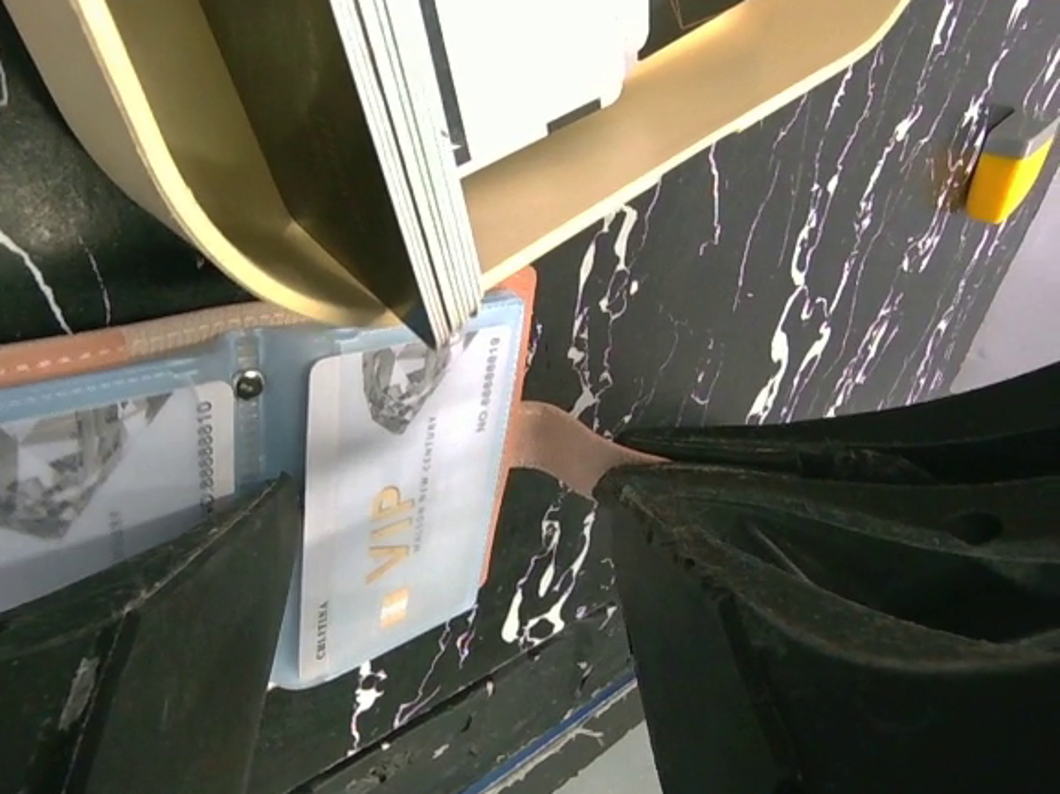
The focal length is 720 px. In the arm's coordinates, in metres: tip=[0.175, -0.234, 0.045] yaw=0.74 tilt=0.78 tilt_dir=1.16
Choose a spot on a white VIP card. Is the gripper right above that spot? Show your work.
White VIP card: pixel (408, 419)
Spot straight below the gripper: (390, 455)
Gap right in the picture: about 0.005 m
Gap up in the picture: about 0.007 m
Picture right, in the arm's axes = (cos(yaw), sin(yaw)) = (cos(0.74), sin(0.74)) = (0.738, 0.674)
Picture up, in the arm's axes = (-sin(yaw), cos(yaw)) = (-0.674, 0.738)
Move = gap right * picture right + gap up * picture up = 0.005 * (0.738, 0.674) + 0.007 * (-0.674, 0.738) = (-0.001, 0.009) m
New position = tip + move = (0.175, -0.234) + (-0.001, 0.009) = (0.174, -0.225) m
Distance to move = sqrt((-0.001)^2 + 0.009^2) = 0.009 m
Lined up (within 0.02 m)? 0.009 < 0.02, so yes
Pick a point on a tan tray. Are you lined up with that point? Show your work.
Tan tray: pixel (94, 35)
Spot straight below the gripper: (390, 455)
Gap right in the picture: about -0.052 m
Gap up in the picture: about 0.090 m
Picture right, in the arm's axes = (cos(yaw), sin(yaw)) = (cos(0.74), sin(0.74)) = (0.738, 0.674)
Picture up, in the arm's axes = (-sin(yaw), cos(yaw)) = (-0.674, 0.738)
Move = gap right * picture right + gap up * picture up = -0.052 * (0.738, 0.674) + 0.090 * (-0.674, 0.738) = (-0.099, 0.031) m
New position = tip + move = (0.175, -0.234) + (-0.099, 0.031) = (0.076, -0.203) m
Distance to move = sqrt((-0.099)^2 + 0.031^2) = 0.104 m
Lined up (within 0.02 m)? 0.104 >= 0.02, so no
